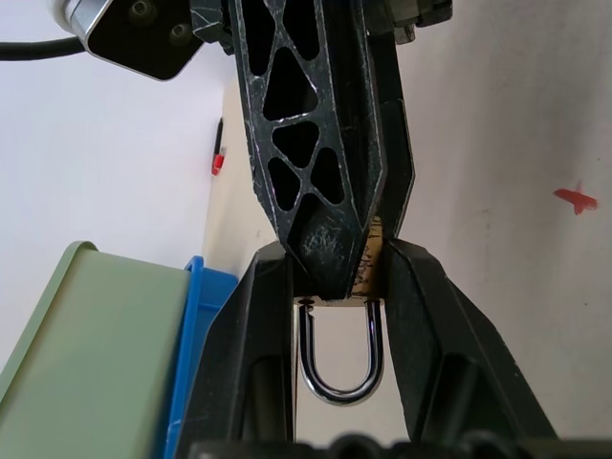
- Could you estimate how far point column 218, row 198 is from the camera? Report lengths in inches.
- 26.6 inches
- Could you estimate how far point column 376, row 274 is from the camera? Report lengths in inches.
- 3.4 inches
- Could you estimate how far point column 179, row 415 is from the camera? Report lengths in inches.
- 14.8 inches
